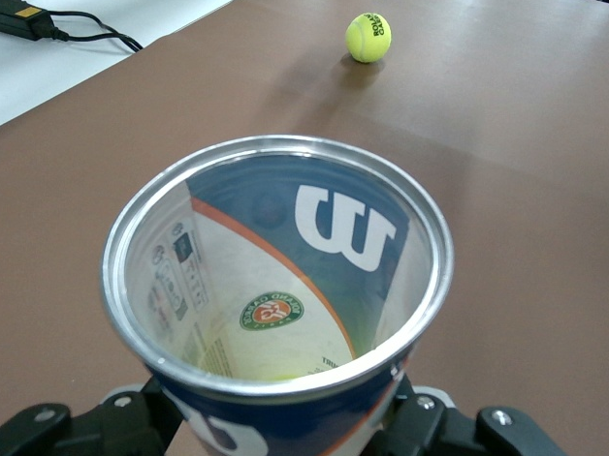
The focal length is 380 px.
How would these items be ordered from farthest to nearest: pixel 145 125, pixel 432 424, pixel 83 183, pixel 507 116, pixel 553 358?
pixel 507 116
pixel 145 125
pixel 83 183
pixel 553 358
pixel 432 424

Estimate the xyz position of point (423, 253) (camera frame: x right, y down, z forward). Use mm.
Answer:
(35, 7, 111)

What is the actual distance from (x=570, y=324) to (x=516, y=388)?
0.085 meters

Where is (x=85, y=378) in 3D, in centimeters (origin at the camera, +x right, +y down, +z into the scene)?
(-14.9, 10.2, 25.4)

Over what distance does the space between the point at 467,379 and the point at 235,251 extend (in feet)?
0.715

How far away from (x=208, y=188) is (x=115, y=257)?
0.040 m

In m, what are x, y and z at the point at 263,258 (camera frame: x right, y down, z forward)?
(-0.017, 0.012, 0.154)

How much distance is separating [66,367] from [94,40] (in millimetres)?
515

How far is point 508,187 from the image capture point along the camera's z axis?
0.413m

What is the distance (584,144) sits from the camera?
1.572 ft

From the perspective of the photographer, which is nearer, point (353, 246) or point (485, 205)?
point (353, 246)

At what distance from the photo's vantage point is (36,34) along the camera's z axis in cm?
55.9

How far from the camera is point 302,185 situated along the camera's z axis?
0.136 meters

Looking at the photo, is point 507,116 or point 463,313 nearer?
point 463,313

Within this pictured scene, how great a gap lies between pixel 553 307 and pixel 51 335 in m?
0.400

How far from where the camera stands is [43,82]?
0.494 m

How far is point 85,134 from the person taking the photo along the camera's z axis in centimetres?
41.9

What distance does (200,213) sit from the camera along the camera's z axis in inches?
5.22

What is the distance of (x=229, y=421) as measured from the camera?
8.5 centimetres

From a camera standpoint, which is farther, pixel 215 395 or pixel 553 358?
pixel 553 358

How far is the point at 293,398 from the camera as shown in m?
0.077

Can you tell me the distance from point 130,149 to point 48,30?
0.323m

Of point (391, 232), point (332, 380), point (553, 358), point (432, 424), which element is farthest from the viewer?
point (553, 358)
